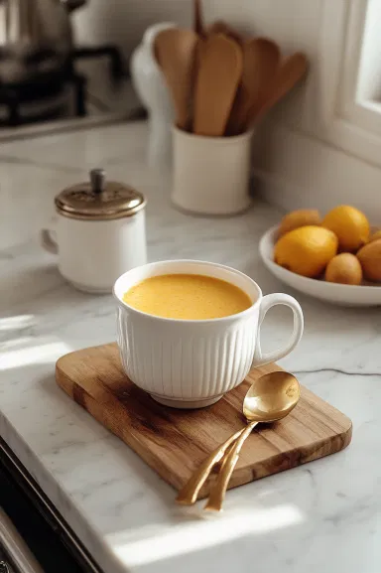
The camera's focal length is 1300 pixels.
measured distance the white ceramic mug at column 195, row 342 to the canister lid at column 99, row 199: 0.24 m.
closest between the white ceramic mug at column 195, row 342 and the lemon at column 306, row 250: The white ceramic mug.
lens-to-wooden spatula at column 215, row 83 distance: 1.30 m.
